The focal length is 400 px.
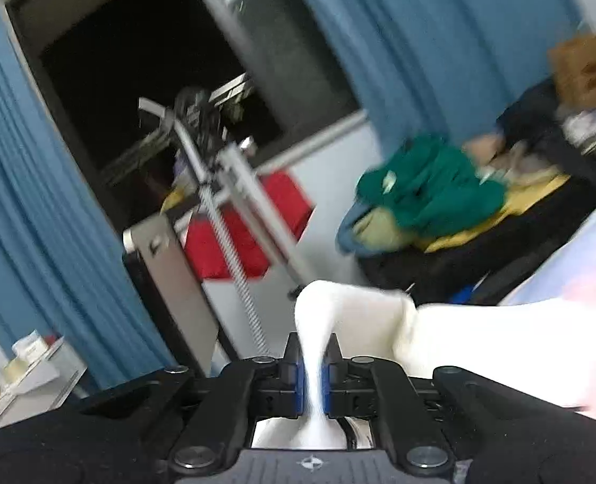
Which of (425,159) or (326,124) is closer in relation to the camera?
(425,159)

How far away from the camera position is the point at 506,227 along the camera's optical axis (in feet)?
3.172

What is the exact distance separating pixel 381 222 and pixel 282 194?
33.7 centimetres

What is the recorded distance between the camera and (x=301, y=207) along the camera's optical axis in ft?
4.151

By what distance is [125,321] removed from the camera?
1605mm

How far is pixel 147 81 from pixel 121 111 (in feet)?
0.640

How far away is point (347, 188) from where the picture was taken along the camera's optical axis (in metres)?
1.661

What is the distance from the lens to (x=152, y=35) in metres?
1.649

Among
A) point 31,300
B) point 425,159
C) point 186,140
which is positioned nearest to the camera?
point 186,140

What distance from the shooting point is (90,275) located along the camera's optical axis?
5.110 ft

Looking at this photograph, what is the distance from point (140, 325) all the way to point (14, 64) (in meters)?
1.363

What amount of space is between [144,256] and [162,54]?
4.399 ft

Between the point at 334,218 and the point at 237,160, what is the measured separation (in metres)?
0.773

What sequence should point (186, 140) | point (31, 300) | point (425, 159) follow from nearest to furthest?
point (186, 140)
point (425, 159)
point (31, 300)

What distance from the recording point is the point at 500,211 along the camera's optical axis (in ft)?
3.478

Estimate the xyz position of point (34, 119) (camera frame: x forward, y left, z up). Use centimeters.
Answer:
(141.3, 117.0, 54.3)

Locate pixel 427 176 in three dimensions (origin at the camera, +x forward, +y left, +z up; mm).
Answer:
(1192, -404, 207)

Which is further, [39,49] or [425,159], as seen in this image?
[39,49]

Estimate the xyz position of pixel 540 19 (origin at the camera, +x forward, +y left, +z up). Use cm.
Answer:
(153.5, -124.1, 116.7)

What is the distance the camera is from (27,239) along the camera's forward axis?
1.490 m

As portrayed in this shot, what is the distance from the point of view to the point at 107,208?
66.25 inches

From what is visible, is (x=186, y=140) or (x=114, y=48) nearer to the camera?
(x=186, y=140)

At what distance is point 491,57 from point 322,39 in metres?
0.800
